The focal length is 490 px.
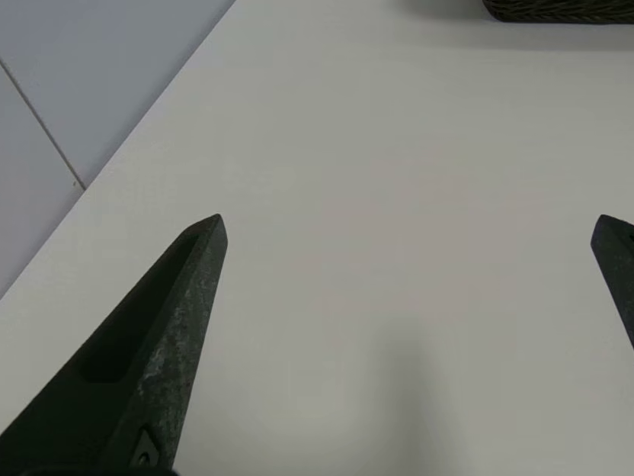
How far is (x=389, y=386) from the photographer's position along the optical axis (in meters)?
0.216

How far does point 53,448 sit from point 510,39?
1.410 ft

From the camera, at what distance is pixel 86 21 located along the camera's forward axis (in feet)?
1.077

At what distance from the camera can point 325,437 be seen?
0.206 metres

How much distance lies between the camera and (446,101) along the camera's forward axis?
35.1 cm

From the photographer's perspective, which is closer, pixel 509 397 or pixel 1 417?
pixel 509 397

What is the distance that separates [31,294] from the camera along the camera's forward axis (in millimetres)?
283

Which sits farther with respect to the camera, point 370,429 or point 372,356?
point 372,356

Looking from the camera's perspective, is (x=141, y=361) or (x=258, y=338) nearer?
(x=141, y=361)

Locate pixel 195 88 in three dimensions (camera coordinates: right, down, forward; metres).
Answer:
(-0.095, -0.118, 0.403)

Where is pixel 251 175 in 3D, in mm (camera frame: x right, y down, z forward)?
(-41, -40, 323)

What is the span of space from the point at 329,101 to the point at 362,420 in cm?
24.2

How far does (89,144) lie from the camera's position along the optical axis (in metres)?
0.342

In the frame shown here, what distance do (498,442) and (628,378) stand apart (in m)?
0.066

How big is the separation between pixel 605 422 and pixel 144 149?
322 millimetres

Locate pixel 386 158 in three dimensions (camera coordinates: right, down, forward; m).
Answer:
(0.046, -0.052, 0.317)

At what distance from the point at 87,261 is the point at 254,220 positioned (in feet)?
0.318

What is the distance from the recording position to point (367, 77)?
384mm

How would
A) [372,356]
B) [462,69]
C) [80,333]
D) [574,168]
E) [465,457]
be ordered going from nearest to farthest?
[465,457], [372,356], [80,333], [574,168], [462,69]

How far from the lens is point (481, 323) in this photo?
0.752 ft

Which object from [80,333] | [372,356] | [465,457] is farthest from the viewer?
[80,333]

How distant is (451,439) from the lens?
0.645 ft

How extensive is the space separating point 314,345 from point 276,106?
205mm
